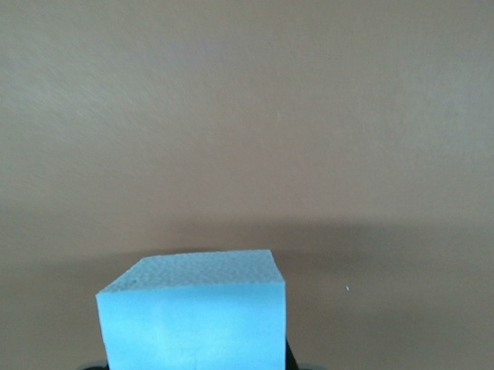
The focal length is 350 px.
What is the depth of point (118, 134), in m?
0.187
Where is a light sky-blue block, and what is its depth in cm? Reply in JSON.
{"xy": [192, 322], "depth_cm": 11.0}
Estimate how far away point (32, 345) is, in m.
0.202
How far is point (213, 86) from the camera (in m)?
0.186
